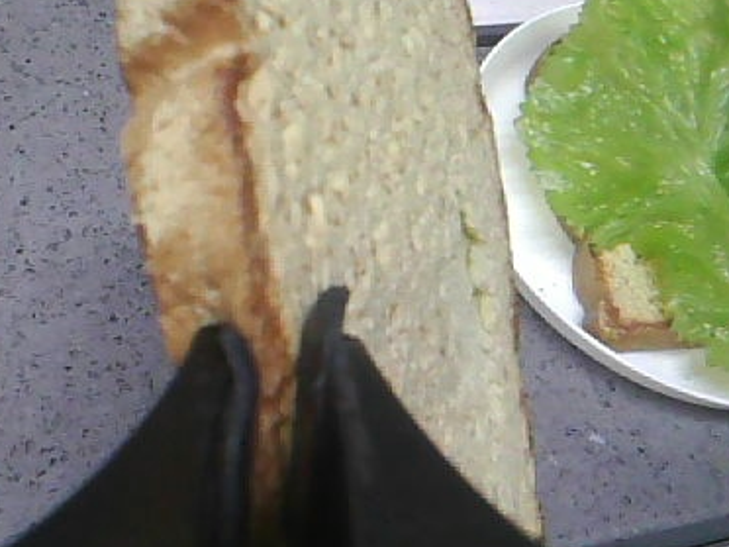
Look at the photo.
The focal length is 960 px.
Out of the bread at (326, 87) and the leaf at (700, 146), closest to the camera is the bread.
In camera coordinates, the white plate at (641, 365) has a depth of 343 millimeters.
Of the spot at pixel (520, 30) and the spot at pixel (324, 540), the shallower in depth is the spot at pixel (324, 540).
